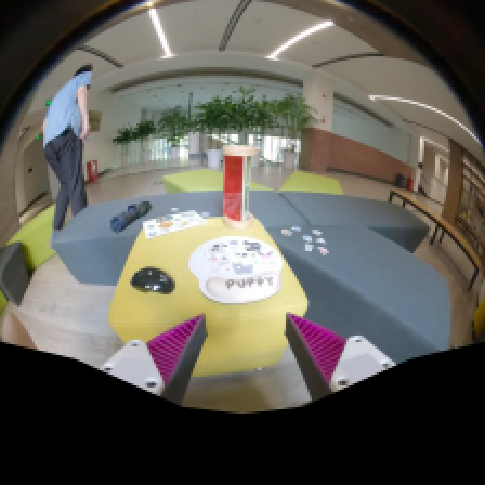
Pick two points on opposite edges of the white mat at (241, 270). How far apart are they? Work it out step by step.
Actual size: about 19.8 cm
Edges: (191, 270), (280, 270)
Apparent size = 280 - 191 = 89 px
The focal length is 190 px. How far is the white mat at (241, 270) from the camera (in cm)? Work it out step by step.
Depth = focal length * actual size / apparent size = 190 * 19.8 / 89 = 42.3 cm
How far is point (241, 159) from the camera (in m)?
0.478
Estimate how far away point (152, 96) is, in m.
4.467
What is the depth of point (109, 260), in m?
0.732
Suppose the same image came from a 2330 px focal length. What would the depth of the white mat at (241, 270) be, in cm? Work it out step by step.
Depth = focal length * actual size / apparent size = 2330 * 19.8 / 89 = 518.4 cm
